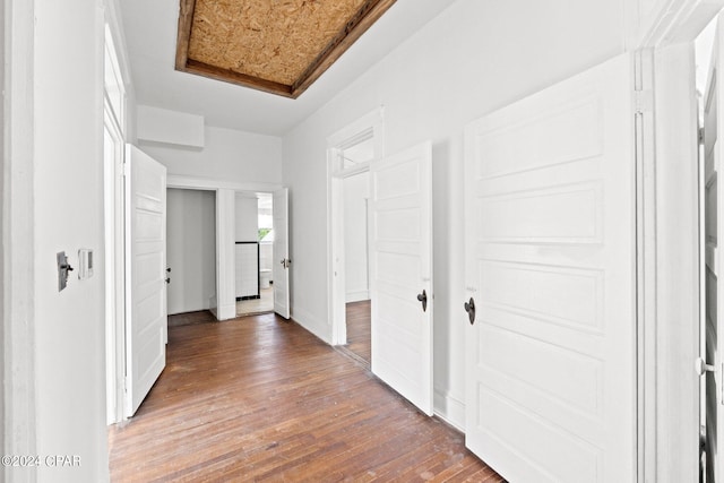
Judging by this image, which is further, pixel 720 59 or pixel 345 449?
pixel 345 449

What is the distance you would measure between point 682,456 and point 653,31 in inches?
60.3

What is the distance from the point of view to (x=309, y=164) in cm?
448

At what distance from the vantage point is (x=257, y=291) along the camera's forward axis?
6.74 meters

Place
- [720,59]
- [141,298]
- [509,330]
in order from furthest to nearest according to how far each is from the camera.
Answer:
[141,298] → [509,330] → [720,59]

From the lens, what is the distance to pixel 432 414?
2.35 m

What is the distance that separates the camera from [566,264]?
1.46m

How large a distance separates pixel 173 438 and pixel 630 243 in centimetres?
273

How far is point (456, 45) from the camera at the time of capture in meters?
2.24

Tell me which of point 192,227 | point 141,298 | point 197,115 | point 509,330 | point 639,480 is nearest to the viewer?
point 639,480

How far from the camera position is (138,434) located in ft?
7.15

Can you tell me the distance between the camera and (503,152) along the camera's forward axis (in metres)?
1.75

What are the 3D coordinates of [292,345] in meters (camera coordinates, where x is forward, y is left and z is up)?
(3.87, 0.82, -1.22)

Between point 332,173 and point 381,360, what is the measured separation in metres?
2.16

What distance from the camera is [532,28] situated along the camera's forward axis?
177 cm

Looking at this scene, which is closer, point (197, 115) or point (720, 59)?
point (720, 59)

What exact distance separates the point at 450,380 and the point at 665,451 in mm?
1248

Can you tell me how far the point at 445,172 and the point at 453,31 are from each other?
0.96 meters

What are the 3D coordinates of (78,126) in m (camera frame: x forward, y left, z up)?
(1.16, 1.00, 0.41)

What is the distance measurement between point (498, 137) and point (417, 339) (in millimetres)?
1469

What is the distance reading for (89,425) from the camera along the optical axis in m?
1.27

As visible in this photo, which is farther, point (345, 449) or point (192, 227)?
point (192, 227)

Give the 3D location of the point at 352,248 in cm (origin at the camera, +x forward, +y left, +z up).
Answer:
(654, 19, -13)
